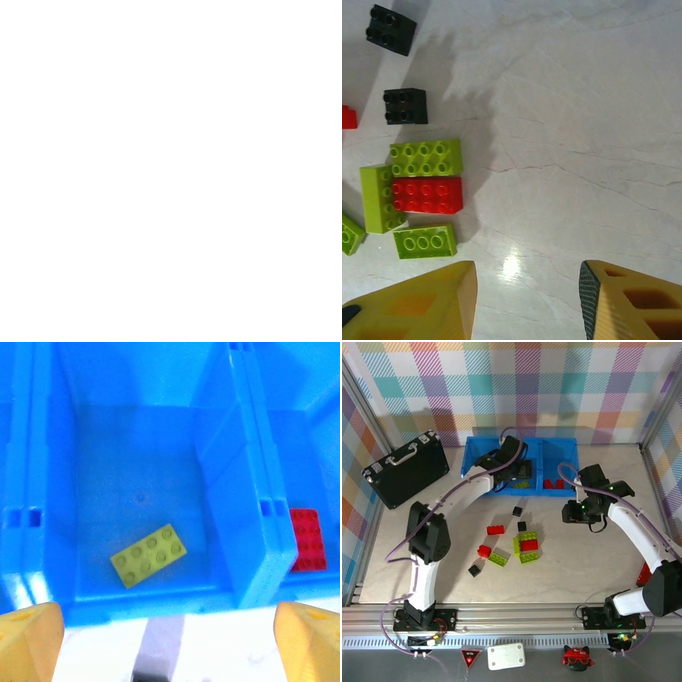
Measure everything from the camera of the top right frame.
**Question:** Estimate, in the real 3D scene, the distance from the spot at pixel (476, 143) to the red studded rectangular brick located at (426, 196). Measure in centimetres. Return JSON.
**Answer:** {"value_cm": 6.6}

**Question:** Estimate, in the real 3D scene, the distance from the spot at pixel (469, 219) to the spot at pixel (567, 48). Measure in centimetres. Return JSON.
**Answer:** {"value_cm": 17.6}

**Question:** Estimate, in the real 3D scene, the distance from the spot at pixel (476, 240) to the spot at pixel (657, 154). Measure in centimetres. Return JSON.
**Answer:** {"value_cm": 18.0}

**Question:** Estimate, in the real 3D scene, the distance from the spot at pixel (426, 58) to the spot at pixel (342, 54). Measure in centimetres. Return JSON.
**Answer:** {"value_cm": 9.7}

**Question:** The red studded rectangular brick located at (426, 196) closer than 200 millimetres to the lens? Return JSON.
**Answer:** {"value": false}

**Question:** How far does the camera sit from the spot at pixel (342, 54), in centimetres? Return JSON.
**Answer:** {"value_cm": 28.6}

